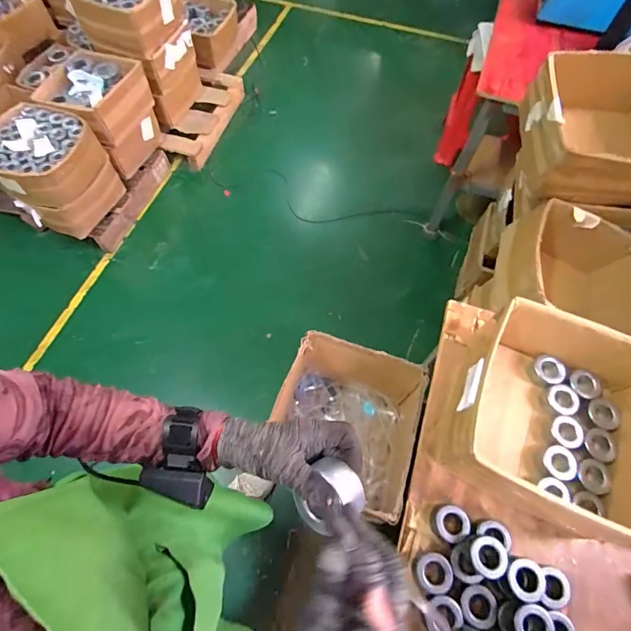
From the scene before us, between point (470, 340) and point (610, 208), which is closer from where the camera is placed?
point (470, 340)

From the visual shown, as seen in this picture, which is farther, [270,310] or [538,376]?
[270,310]

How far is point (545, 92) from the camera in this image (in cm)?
97.9

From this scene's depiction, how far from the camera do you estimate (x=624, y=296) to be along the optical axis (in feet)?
3.897

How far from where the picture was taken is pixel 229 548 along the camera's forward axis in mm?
1239

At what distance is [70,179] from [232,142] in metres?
0.844

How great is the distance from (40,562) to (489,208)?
1.590m

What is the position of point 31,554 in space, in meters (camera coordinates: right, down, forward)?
(-0.178, 0.149, 0.243)

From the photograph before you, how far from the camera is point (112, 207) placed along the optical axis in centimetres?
161.2

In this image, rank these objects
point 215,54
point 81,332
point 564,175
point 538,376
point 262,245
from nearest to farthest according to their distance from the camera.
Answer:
point 538,376
point 564,175
point 81,332
point 262,245
point 215,54

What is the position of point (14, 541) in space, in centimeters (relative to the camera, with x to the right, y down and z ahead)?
(-18.3, 13.8, 23.6)

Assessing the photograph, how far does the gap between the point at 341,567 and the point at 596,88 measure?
52.11 inches

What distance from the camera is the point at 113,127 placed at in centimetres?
150.4

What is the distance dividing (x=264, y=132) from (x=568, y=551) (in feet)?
6.695

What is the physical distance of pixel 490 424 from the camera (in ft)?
2.642

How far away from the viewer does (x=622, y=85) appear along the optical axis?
1.037m

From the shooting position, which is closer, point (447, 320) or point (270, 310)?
point (447, 320)

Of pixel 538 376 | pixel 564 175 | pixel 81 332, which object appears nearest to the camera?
pixel 538 376

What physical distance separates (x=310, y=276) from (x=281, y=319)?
22.9 cm

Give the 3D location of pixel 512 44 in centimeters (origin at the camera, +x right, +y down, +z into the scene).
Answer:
(66.7, -92.3, 135.6)

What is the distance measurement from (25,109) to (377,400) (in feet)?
5.313

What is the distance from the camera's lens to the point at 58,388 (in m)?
0.388

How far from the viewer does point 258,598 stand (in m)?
1.153
